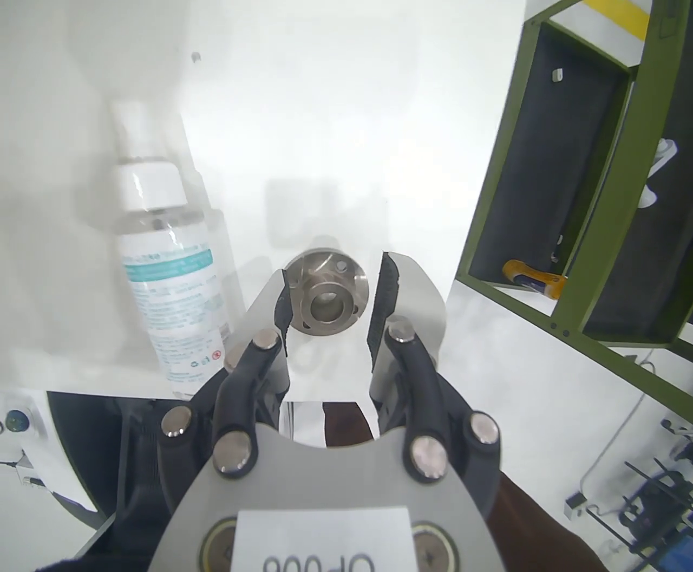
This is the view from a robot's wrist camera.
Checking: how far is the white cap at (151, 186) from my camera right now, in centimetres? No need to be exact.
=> 11
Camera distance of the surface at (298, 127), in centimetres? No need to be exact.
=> 13
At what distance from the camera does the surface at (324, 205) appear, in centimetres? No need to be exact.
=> 15
